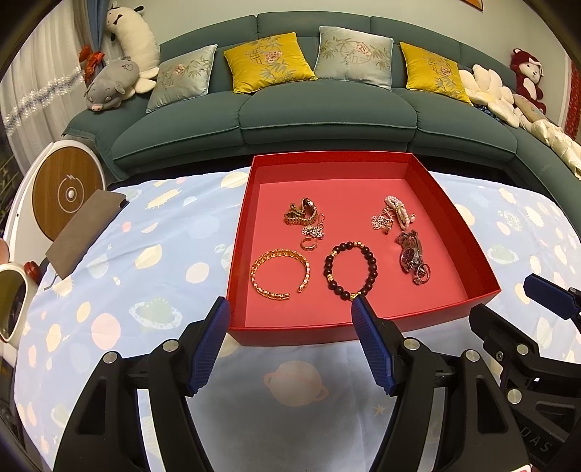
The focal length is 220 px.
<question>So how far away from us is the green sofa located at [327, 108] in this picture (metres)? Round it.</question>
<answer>0.71 m.</answer>
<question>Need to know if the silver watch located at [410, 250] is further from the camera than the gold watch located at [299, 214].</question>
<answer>No.</answer>
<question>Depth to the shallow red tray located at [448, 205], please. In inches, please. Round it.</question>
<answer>9 in, roughly.</answer>
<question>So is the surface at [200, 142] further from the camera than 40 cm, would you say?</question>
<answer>Yes.</answer>
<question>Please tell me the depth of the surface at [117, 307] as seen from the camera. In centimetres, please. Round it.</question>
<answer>Close to 21 cm.</answer>
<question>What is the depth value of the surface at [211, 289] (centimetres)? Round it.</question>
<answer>Its depth is about 22 cm.</answer>
